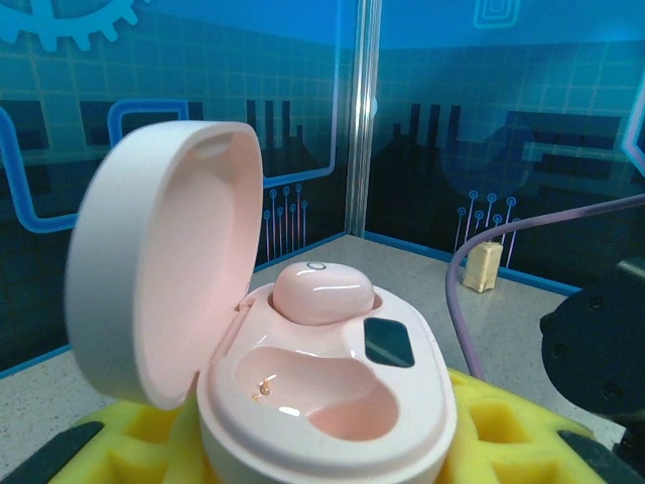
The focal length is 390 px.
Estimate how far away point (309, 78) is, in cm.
76.4
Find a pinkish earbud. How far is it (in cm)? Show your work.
Location: (314, 292)
Edge pixels: (273, 293), (374, 293)
Apparent span = 374 − 273 = 101 px
Physical span ≈ 2.2 cm
Depth = focal length × physical span ÷ apparent span = 390 × 2.2 ÷ 101 = 8.5 cm
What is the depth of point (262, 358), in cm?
6.9
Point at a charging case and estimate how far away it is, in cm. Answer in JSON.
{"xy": [137, 242], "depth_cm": 4.5}
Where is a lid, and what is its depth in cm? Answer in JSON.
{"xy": [137, 323], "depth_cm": 4.6}
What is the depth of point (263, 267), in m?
0.765
